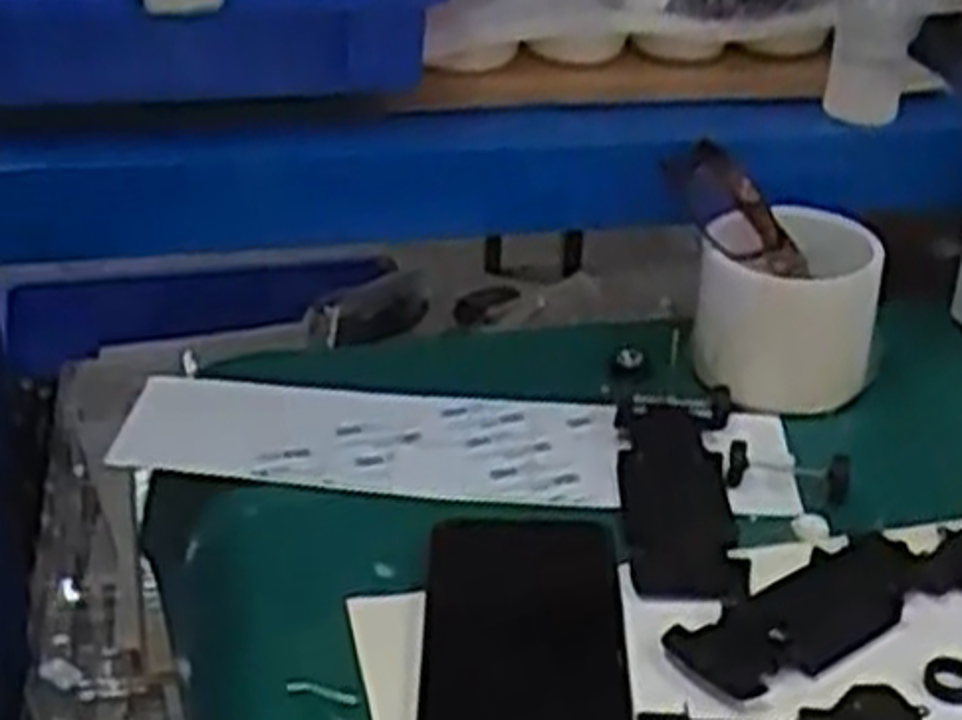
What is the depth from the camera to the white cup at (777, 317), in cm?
72.3
